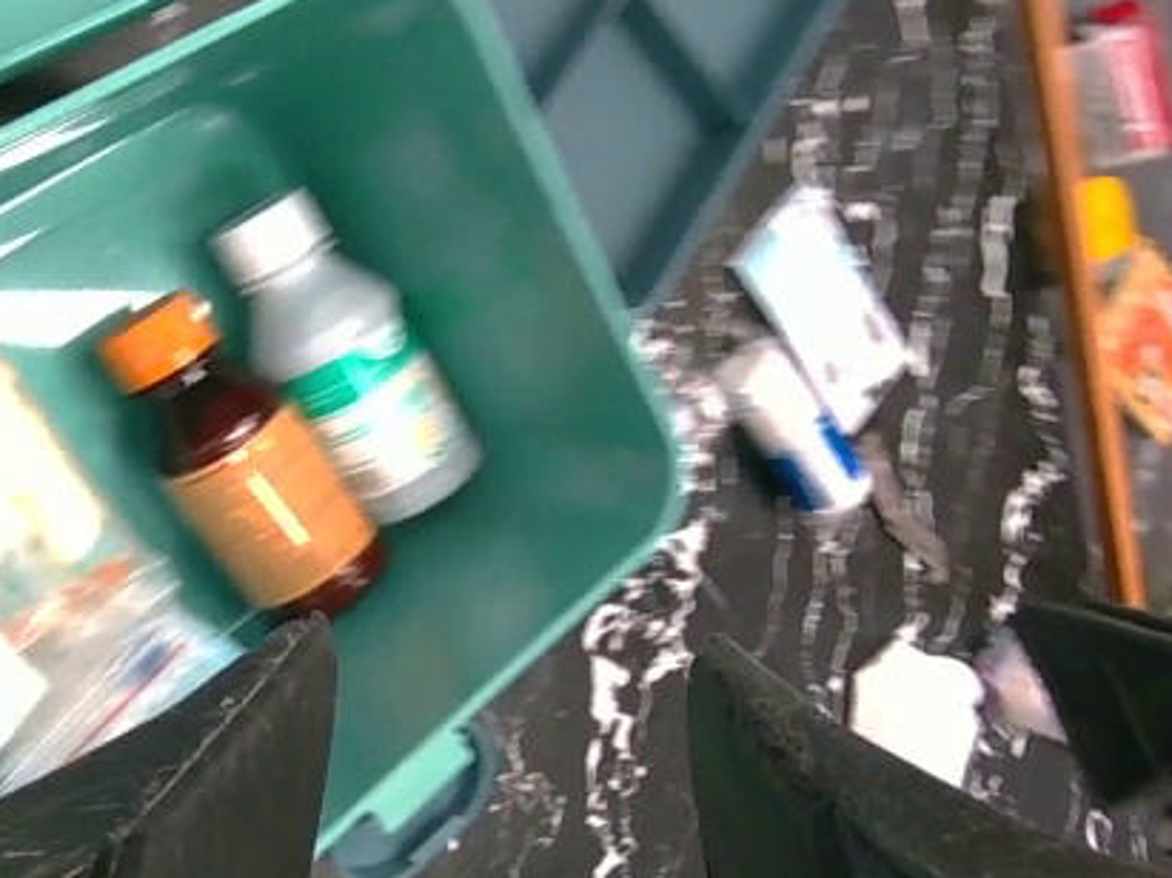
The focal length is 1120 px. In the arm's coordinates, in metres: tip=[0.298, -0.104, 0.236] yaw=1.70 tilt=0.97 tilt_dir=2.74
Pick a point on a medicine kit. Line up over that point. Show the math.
Medicine kit: pixel (540, 238)
Going straight down, the gripper lands at: (109, 528)
Gap right in the picture ≈ 0.090 m
Gap up in the picture ≈ 0.075 m
Picture right, in the arm's axes = (cos(yaw), sin(yaw)) = (cos(1.70), sin(1.70)) = (-0.129, 0.992)
Picture up, in the arm's axes = (-sin(yaw), cos(yaw)) = (-0.992, -0.129)
Move = gap right × picture right + gap up × picture up = 0.090 × (-0.129, 0.992) + 0.075 × (-0.992, -0.129) = (-0.086, 0.080) m
New position = tip + move = (0.298, -0.104) + (-0.086, 0.080) = (0.212, -0.024) m
Length of the move = √((-0.086)² + 0.080²) = 0.117 m
Lined up before the move (within 0.02 m)? 0.117 ≥ 0.02, so no
